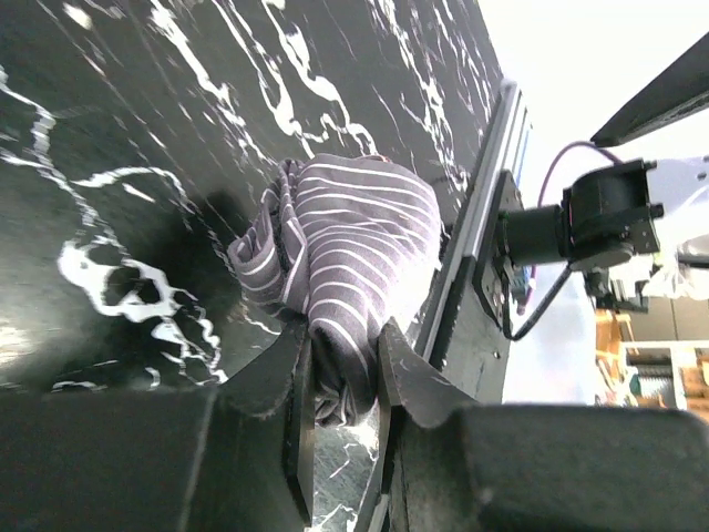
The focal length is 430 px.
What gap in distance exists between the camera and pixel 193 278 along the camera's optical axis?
0.18 meters

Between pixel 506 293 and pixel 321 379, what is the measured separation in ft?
1.24

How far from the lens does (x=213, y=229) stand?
7.38 inches

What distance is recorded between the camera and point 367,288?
12.3cm

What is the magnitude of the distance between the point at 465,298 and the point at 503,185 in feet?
0.58

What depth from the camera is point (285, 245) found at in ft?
0.46

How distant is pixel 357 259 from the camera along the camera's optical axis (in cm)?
12.8

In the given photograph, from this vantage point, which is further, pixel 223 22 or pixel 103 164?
pixel 223 22

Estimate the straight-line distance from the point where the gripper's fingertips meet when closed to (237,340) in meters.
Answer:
0.07

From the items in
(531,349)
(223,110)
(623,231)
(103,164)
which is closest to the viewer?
(103,164)

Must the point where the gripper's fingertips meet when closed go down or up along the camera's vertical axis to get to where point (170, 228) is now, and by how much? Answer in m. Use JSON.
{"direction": "up", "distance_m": 0.036}

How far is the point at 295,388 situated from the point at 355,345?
0.110ft

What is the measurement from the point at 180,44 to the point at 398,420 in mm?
187

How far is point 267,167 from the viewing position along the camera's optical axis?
8.59 inches

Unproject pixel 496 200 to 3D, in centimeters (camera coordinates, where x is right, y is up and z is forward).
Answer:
(15.6, 7.8, 47.8)

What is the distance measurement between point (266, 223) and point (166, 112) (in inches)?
3.03

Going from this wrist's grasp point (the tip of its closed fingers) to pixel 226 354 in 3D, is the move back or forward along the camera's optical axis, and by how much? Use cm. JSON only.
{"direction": "forward", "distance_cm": 3.6}

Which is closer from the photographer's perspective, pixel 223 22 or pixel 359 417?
pixel 359 417

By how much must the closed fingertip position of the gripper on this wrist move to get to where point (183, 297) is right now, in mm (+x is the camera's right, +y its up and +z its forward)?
(-67, 8, 23)

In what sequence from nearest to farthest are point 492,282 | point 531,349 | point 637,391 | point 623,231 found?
point 623,231, point 492,282, point 531,349, point 637,391

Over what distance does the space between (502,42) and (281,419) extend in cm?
68.2

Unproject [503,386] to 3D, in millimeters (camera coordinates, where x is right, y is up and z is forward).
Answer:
(149, -117, 434)

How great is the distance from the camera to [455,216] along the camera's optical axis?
0.40 meters

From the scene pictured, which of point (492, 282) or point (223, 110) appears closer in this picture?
point (223, 110)

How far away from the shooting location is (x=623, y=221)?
367 mm

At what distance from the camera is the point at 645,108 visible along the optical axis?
158mm

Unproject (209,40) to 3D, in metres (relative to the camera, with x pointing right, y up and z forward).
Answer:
(-0.068, 0.106, 0.198)
